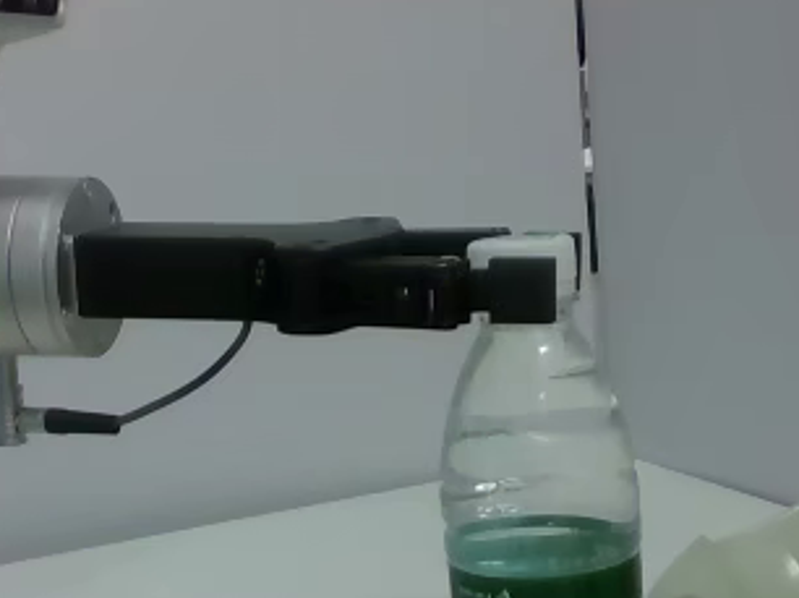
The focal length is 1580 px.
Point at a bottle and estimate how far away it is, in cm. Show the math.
Location: (541, 466)
Opposite edges: (446, 536), (639, 525)
Size in pixels = √((639 - 446)² + (536 - 525)²) = 193 px
Real size ≈ 5.8 cm
Depth = focal length · real size / size in pixels = 1580 · 5.8 / 193 = 47.5 cm
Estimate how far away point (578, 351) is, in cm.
47.0
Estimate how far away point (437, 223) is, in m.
0.91
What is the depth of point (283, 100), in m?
0.87
